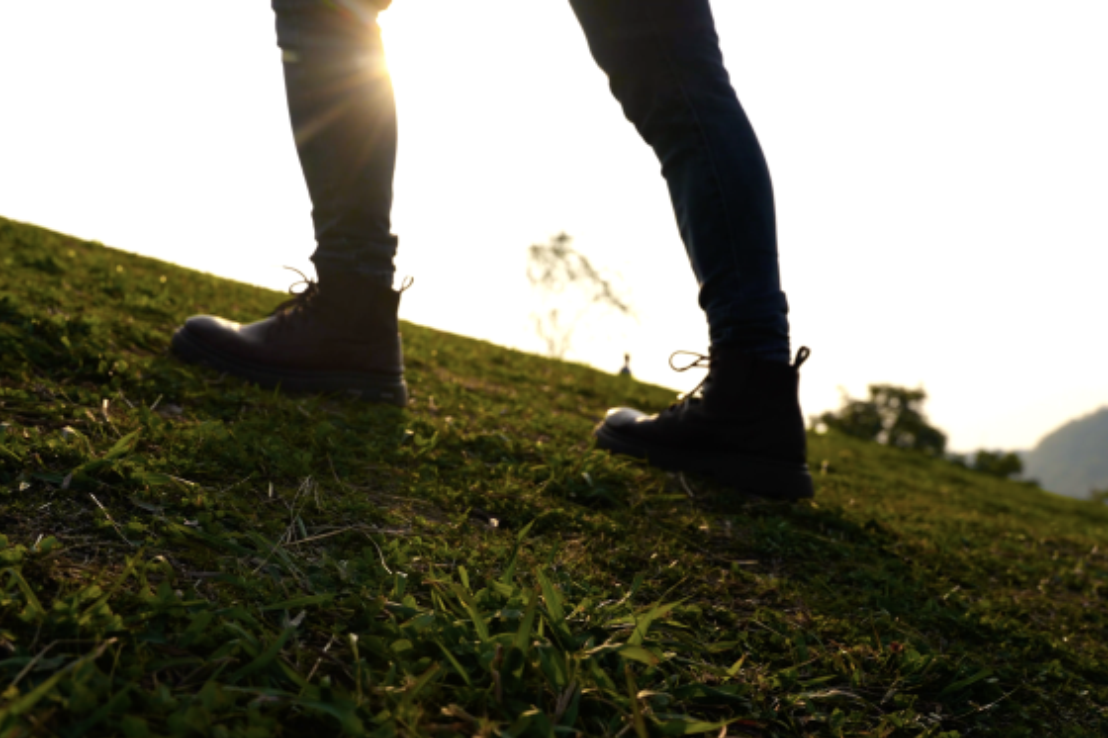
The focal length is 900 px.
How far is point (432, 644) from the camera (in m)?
0.55
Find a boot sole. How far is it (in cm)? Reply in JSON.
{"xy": [295, 374], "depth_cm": 107.2}
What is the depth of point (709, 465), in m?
1.05
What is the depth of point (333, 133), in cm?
101.9
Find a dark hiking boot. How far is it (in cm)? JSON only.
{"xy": [311, 341], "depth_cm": 107.3}
